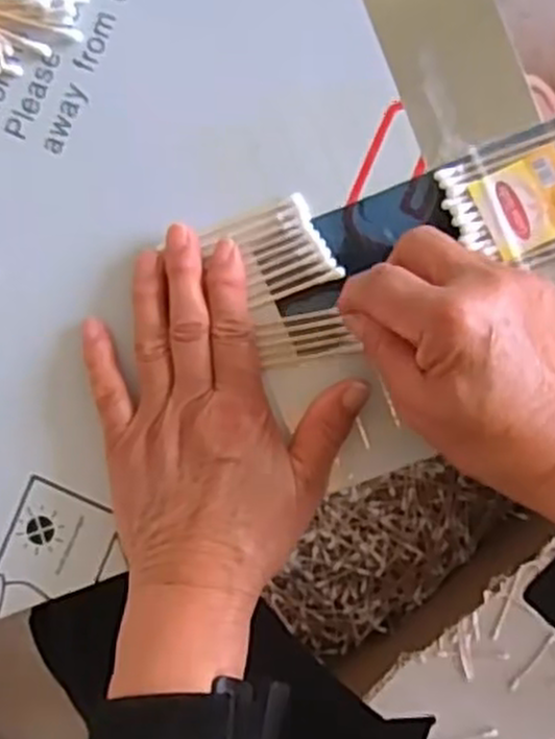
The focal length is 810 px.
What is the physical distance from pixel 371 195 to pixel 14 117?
0.18 m

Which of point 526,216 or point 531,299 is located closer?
point 531,299

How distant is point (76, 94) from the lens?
1.319 ft

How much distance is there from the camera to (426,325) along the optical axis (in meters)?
0.31

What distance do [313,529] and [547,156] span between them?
19.41 inches

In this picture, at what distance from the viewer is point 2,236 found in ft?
1.32

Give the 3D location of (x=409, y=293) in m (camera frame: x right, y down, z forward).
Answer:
(0.052, -0.029, 0.317)

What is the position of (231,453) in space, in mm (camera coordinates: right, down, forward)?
(-20, 37, 358)

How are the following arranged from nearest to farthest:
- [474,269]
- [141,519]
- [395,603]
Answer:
[474,269], [141,519], [395,603]

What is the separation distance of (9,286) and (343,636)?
533mm

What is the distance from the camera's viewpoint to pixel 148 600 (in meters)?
0.35

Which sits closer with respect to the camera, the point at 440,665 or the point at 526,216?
the point at 526,216

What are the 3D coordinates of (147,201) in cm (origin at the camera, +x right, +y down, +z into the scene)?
(-6.4, -8.2, 40.4)

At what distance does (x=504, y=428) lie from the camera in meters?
0.31

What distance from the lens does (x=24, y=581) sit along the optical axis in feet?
1.32

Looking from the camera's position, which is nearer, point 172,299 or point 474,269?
point 474,269

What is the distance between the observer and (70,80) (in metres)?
0.40

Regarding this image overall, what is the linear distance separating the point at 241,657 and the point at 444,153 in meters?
0.24

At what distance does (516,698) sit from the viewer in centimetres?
80.9

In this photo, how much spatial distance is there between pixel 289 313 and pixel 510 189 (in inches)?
4.60

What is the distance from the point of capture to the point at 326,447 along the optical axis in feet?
1.21

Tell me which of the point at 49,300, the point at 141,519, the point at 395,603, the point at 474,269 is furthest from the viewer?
the point at 395,603

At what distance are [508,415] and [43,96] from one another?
270 mm
